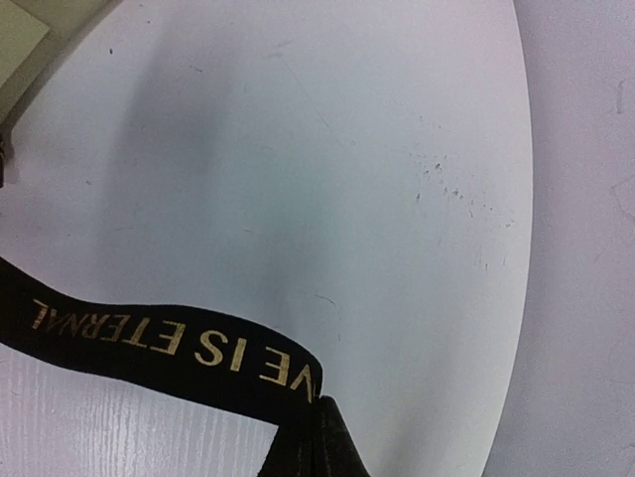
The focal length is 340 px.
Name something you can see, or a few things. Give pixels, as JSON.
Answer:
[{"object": "ribbon", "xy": [150, 343]}]

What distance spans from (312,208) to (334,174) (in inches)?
0.98

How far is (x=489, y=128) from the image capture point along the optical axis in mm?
271

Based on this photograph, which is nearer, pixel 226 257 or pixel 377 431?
pixel 226 257

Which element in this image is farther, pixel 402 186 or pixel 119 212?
pixel 402 186

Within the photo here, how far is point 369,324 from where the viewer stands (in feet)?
0.648

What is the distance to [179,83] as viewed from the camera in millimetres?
150

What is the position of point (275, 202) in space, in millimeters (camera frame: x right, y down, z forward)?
(-18, -19, 172)

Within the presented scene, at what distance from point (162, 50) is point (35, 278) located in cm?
12.6

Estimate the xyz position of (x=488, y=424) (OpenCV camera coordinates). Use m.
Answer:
(0.170, 0.176, 0.262)

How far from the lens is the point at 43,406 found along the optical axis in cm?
11.2

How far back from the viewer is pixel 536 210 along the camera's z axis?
12.10 inches

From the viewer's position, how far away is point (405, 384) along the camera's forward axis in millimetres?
210

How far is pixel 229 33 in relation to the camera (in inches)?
6.41

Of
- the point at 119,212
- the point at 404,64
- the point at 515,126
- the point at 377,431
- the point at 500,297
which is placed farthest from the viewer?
the point at 515,126

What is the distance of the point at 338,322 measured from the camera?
187 mm

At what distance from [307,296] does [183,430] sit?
0.096 m

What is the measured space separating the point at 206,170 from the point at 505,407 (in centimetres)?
34.1
